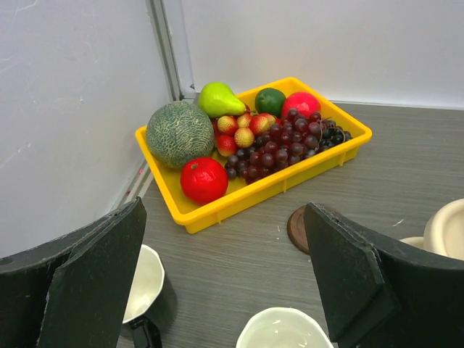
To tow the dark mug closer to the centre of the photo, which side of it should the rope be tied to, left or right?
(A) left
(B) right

B

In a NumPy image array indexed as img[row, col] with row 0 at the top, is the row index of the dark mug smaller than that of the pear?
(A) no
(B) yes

A

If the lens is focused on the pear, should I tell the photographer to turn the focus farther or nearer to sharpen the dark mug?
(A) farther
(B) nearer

B

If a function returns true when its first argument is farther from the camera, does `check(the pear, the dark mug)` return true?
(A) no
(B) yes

B

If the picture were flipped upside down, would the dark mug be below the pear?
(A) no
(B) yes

A

